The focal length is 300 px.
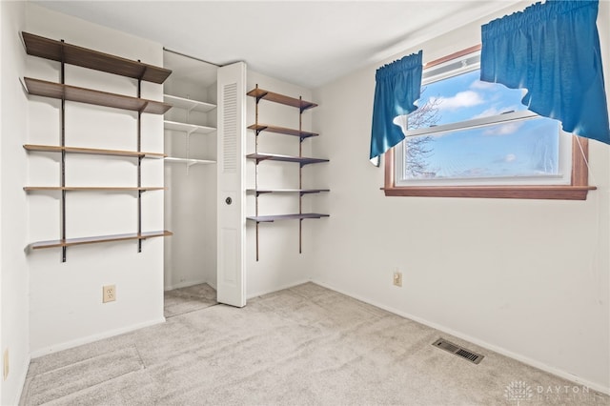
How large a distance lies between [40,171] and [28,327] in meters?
1.06

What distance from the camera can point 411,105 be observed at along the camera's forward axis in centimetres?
254

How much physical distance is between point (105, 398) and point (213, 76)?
9.76ft

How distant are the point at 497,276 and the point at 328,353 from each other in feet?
4.31

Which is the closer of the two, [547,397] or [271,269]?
[547,397]

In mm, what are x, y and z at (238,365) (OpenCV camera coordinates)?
(-434, 1064, 1960)

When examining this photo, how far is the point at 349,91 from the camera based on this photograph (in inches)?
127

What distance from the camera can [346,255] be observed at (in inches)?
129

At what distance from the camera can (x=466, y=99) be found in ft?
7.68

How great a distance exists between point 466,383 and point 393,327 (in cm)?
75

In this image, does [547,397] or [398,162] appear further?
[398,162]

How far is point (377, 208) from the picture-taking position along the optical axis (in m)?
2.95

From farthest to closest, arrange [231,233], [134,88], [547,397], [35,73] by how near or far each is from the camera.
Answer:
[231,233]
[134,88]
[35,73]
[547,397]

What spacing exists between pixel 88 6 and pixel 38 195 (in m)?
1.34

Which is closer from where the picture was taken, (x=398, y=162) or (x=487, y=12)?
(x=487, y=12)

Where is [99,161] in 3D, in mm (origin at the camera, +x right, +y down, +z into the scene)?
(-1591, -321, 2318)

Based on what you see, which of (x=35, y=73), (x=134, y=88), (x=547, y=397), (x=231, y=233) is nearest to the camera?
(x=547, y=397)

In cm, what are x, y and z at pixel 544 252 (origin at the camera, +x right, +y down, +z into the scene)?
(154, 31, 192)

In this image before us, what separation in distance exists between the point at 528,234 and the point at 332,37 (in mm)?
2068

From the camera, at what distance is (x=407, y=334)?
2383 mm

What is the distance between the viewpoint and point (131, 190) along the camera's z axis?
245 centimetres

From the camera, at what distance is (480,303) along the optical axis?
87.2 inches

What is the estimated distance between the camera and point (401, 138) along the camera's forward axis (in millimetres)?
2650
